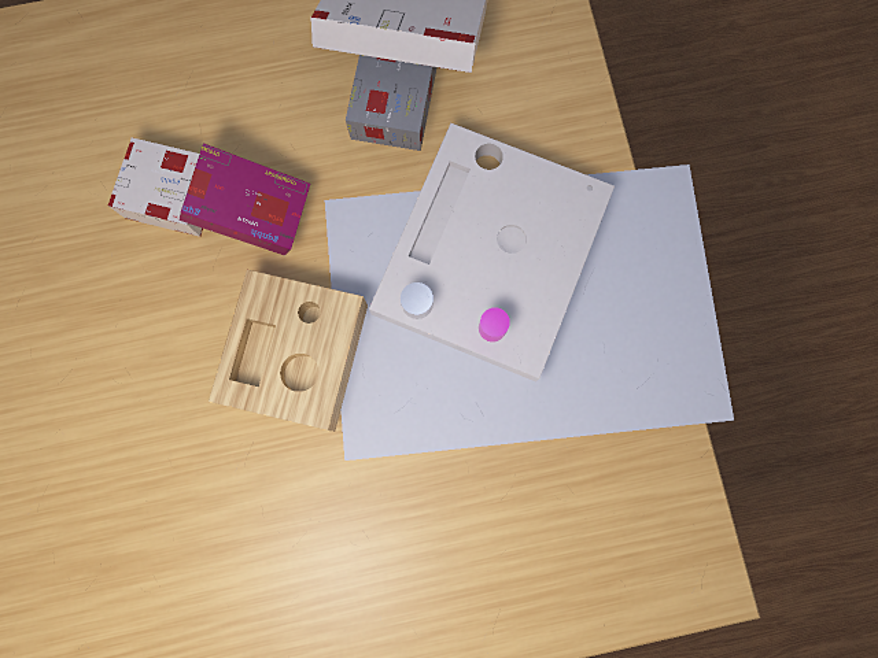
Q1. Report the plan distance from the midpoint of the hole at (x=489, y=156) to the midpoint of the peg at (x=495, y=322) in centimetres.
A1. 18 centimetres

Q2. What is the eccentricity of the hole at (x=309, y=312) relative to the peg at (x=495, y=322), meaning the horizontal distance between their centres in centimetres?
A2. 18 centimetres

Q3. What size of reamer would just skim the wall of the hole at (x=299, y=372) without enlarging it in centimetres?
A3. 4 centimetres

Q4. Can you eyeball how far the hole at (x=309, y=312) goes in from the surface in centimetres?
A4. 3 centimetres

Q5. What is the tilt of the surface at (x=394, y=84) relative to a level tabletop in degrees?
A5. 0 degrees

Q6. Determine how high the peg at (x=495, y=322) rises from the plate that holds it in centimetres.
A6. 3 centimetres

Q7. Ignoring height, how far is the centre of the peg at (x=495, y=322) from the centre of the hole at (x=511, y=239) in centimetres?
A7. 9 centimetres

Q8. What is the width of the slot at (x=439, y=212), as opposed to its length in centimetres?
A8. 2 centimetres

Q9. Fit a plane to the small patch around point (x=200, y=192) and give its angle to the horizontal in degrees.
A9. 23 degrees

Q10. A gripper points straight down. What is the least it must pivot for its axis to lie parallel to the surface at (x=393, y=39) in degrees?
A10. 30 degrees

